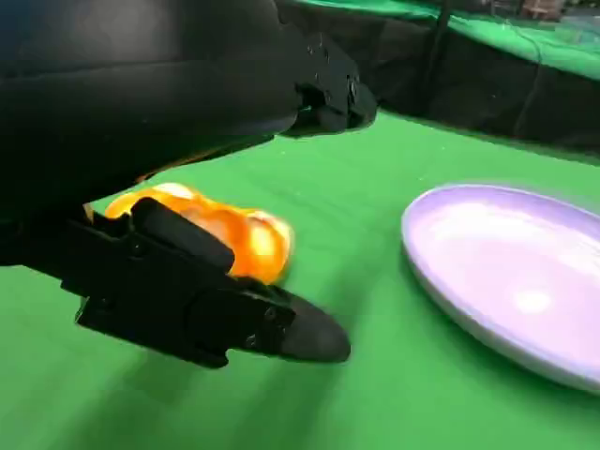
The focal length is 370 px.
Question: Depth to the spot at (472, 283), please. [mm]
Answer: 244

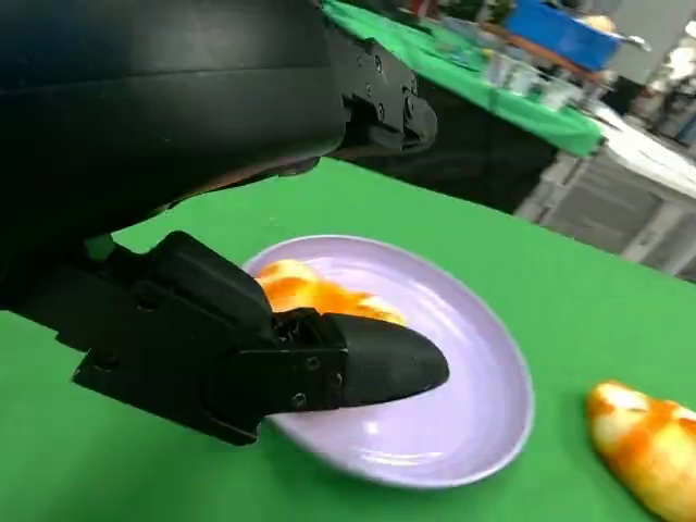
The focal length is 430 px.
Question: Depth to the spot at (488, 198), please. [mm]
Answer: 1001

